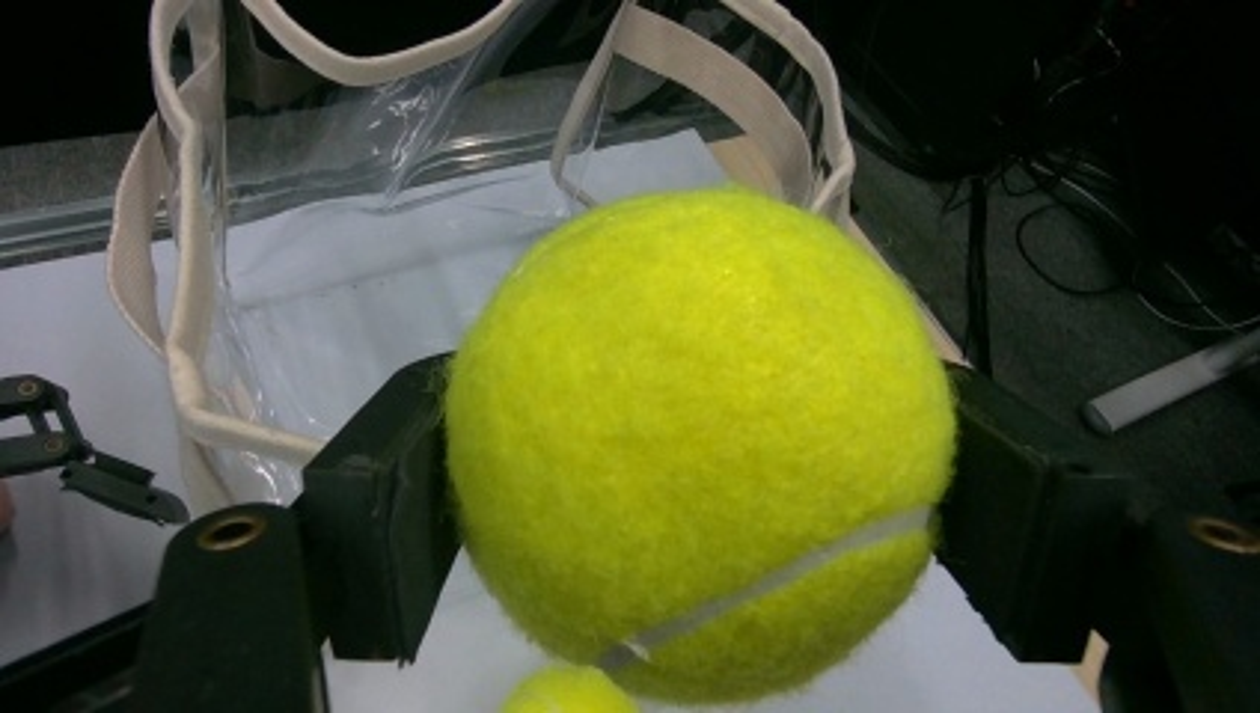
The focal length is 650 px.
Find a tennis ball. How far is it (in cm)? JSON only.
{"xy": [702, 396], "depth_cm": 7.0}
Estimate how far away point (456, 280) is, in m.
0.41
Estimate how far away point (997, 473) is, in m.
0.08
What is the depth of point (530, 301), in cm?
7.9
